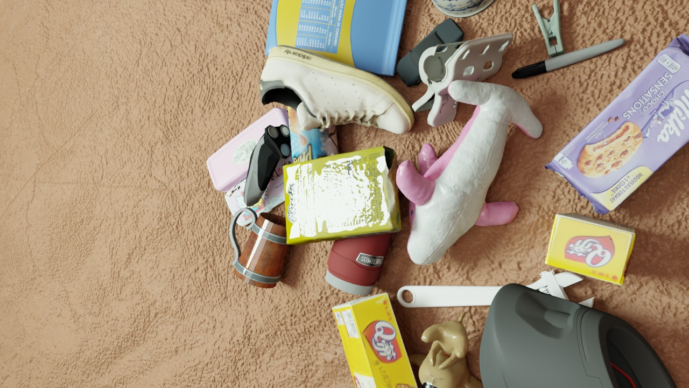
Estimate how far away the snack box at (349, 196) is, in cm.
70.7
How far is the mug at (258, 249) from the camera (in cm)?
86.1
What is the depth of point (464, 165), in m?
0.62
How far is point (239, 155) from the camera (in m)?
0.87
